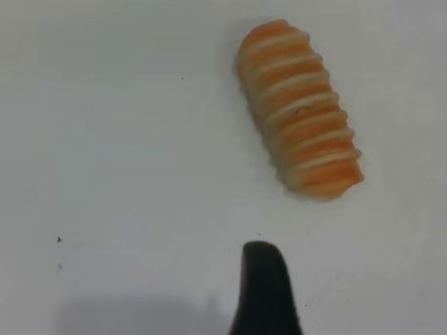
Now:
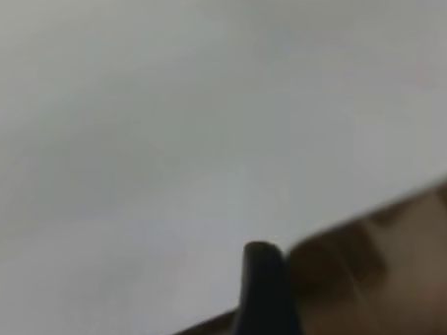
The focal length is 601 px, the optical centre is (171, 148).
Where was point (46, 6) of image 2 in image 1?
[236, 181]
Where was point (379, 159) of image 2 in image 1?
out of view
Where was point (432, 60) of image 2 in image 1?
out of view
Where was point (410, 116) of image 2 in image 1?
out of view
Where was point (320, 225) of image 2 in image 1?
out of view
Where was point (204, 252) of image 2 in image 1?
out of view
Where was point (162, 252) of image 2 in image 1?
out of view
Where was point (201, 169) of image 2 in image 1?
out of view
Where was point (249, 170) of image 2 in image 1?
out of view
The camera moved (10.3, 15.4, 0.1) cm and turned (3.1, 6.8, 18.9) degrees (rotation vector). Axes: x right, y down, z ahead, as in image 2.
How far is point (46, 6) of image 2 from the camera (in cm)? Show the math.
Match in image 1: (236, 181)
Lens distortion: small
Without the rotation = (236, 181) rotated by (-3.1, -6.8, -18.9) degrees = (178, 202)
Disparity in y = 202 − 6 = 196 px
Pixels from centre = 202 − 148 = 54 px
Depth = (focal length × move down − pixels from centre × move ahead) ÷ disparity = (601 × 15.4 − 54 × 0.1) ÷ 196 = (9255.4 − 5.4) ÷ 196 = 9250 ÷ 196 = 47.2 cm
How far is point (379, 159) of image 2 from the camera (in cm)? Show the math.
Match in image 1: out of view, so can't triangulate
Estimated depth ≈ 43.8 cm
